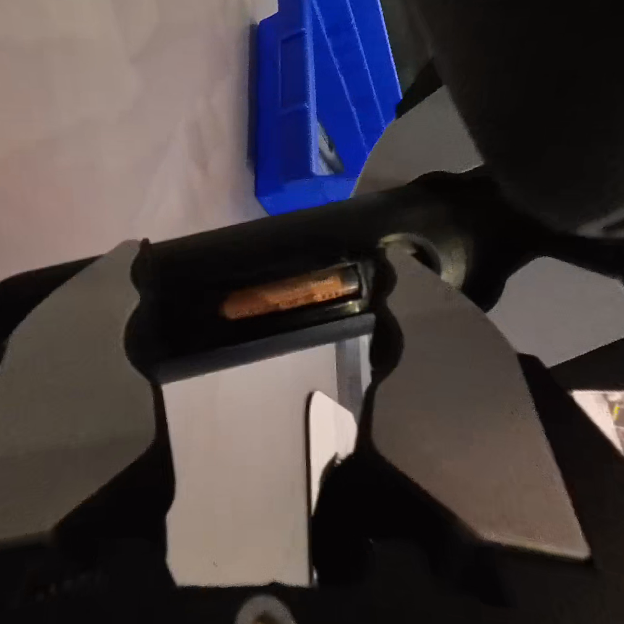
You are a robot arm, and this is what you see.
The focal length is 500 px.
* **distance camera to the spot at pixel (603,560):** 6.6 centimetres
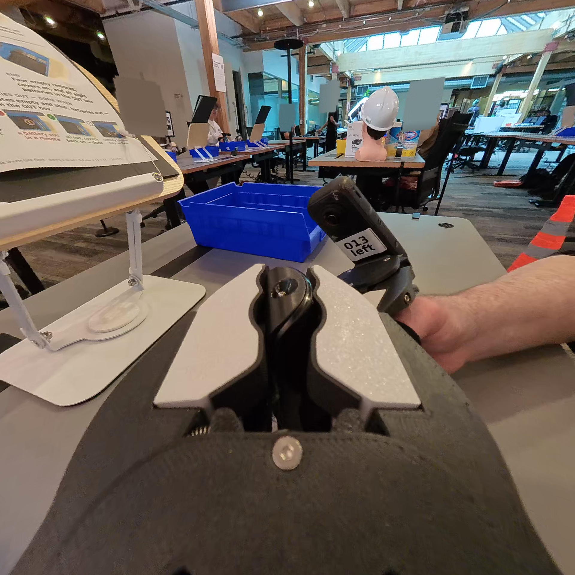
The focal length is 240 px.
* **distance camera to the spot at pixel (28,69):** 27.3 centimetres
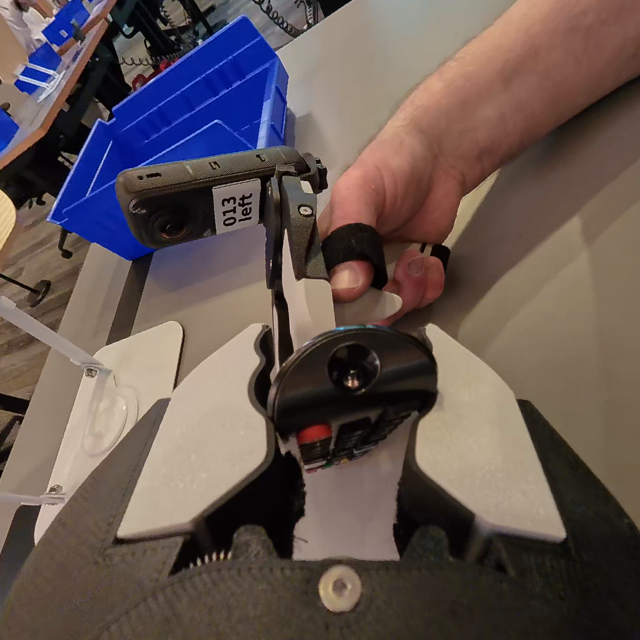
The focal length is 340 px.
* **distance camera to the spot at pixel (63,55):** 263.8 centimetres
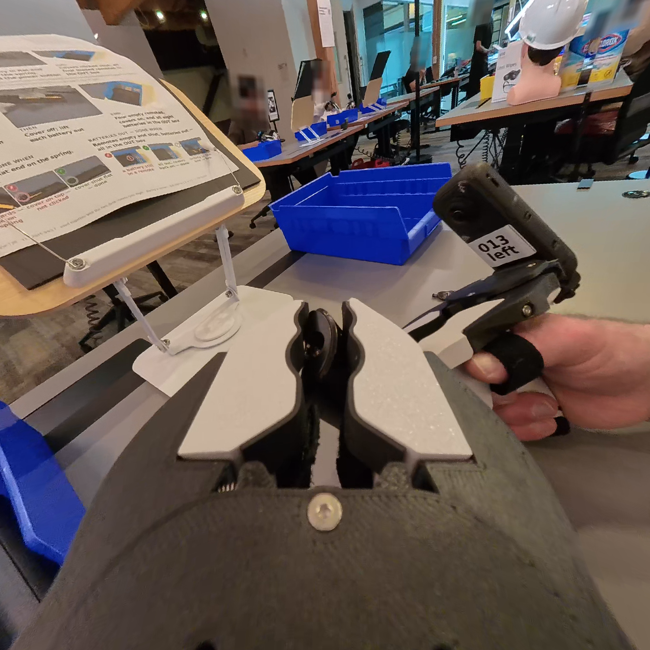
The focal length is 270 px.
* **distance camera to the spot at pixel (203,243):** 327.3 centimetres
